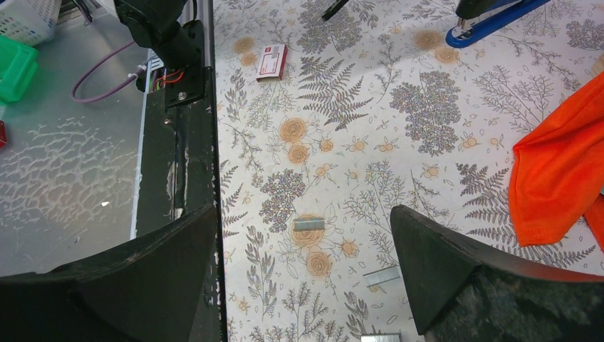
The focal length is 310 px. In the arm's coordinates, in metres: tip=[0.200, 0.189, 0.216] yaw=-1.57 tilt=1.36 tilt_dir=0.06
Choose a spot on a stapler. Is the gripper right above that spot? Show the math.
Stapler: pixel (478, 23)
Where the gripper would land: (351, 279)
Offset right in the picture ≈ 0.201 m
Offset up in the picture ≈ 0.328 m
Picture right, in the arm's axes = (cos(yaw), sin(yaw)) = (cos(-1.57), sin(-1.57)) = (0.001, -1.000)
Picture up, in the arm's axes = (-sin(yaw), cos(yaw)) = (1.000, 0.001)
Move = offset right × picture right + offset up × picture up = 0.201 × (0.001, -1.000) + 0.328 × (1.000, 0.001) = (0.328, -0.201) m
New position = tip + move = (0.200, 0.189) + (0.328, -0.201) = (0.528, -0.012) m
Length of the move = √(0.328² + (-0.201)²) = 0.385 m
Lined up (within 0.02 m)? 0.385 ≥ 0.02, so no
